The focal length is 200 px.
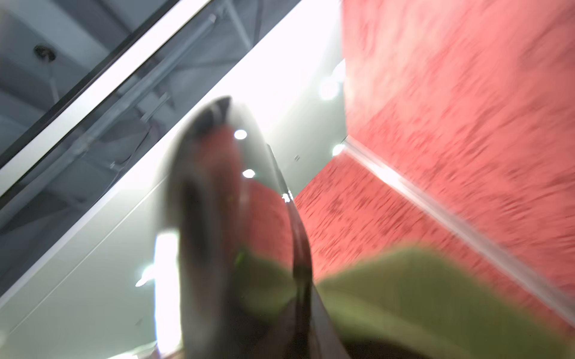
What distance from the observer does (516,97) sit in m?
0.279

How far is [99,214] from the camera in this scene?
1.497 meters

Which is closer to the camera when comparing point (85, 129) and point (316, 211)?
point (316, 211)

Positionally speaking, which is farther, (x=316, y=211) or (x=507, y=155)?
(x=316, y=211)

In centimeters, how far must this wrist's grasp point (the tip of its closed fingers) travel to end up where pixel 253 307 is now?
3.0

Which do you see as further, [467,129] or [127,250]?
[127,250]

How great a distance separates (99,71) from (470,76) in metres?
1.501

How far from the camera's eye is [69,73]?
1290 mm

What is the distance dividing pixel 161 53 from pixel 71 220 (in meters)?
1.445

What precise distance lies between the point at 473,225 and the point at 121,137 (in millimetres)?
2177

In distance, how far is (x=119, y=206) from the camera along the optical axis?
1.561 m

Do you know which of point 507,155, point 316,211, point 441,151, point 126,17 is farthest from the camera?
point 126,17

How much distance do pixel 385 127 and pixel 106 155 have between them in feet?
6.621

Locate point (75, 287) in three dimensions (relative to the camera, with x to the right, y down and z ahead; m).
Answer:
(-1.756, 0.873, 1.693)

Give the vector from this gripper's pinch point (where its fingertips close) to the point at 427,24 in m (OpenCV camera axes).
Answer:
(0.213, -0.261, 0.204)

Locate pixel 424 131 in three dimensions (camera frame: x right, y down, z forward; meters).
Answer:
(0.318, -0.094, 0.454)

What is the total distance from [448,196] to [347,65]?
17.12 inches

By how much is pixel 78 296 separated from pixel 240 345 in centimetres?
258.1

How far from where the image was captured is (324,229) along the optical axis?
72.4 cm

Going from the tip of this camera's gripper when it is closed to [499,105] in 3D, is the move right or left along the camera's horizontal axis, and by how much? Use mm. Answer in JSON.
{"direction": "right", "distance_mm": 323}

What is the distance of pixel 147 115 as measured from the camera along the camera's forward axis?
163.7 centimetres

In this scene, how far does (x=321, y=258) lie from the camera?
0.693 metres

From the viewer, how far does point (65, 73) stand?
127.8 centimetres

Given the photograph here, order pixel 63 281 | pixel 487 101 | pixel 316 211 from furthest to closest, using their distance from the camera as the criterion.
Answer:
1. pixel 63 281
2. pixel 316 211
3. pixel 487 101

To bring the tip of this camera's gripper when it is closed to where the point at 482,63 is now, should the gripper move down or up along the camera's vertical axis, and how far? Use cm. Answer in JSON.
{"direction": "up", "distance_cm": 19.7}

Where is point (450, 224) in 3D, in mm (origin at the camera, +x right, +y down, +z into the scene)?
(501, 136, 606)

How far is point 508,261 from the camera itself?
0.534 m
